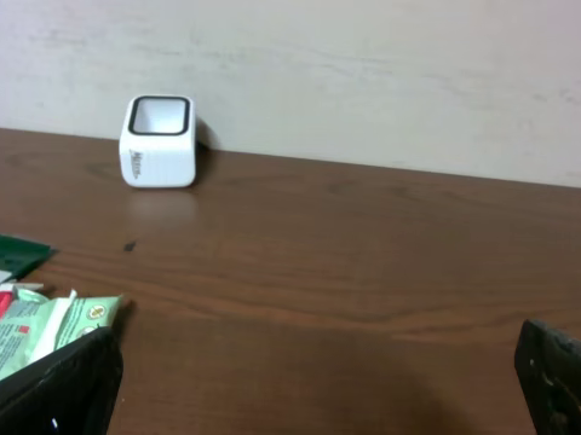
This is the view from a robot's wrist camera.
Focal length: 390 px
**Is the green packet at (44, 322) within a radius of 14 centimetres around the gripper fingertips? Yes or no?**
No

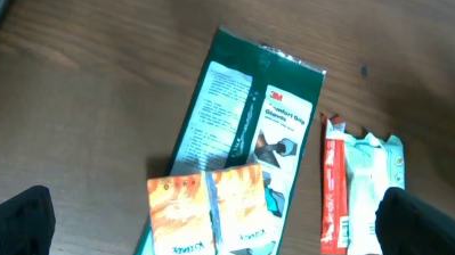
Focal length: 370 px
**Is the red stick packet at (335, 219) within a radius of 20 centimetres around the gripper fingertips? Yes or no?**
No

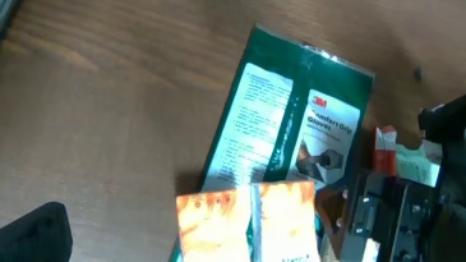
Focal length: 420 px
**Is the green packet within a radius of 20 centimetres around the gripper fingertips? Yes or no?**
No

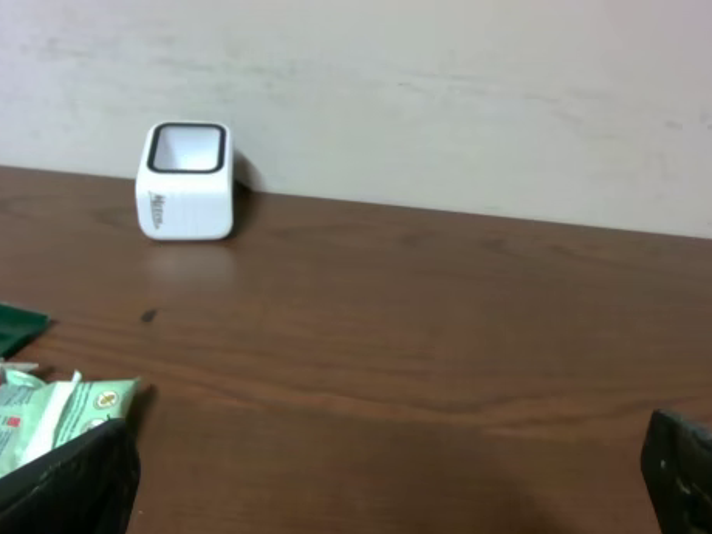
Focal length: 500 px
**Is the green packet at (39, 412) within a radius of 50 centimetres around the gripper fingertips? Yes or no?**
Yes

